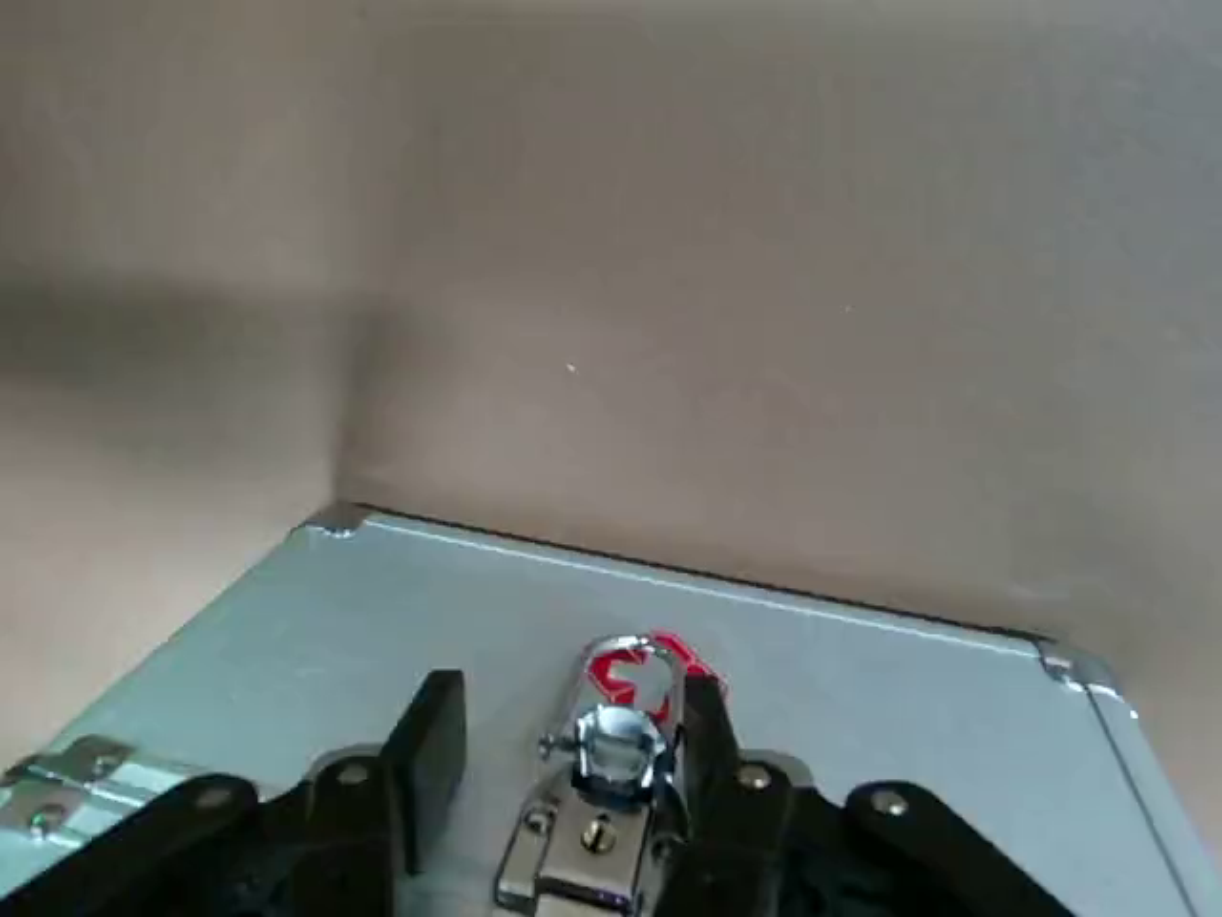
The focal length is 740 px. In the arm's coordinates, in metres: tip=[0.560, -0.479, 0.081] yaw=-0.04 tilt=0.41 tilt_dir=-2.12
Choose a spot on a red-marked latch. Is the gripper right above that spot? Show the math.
Red-marked latch: at (615, 734)
Spot straight below the gripper: (575, 709)
Offset right in the image ≈ 0.009 m
Offset up in the image ≈ -0.004 m
Image right, in the arm's axes = (cos(yaw), sin(yaw)) = (cos(-0.04), sin(-0.04)) = (0.999, -0.040)
Image up, in the arm's axes = (-sin(yaw), cos(yaw)) = (0.040, 0.999)
Move = offset right × image right + offset up × image up = 0.009 × (0.999, -0.040) + (-0.004) × (0.040, 0.999) = (0.009, -0.004) m
Target = tip + move = (0.560, -0.479) + (0.009, -0.004) = (0.569, -0.483) m
Length of the move = √(0.009² + (-0.004)²) = 0.010 m
Lined up (within 0.02 m)? 0.010 < 0.02, so yes
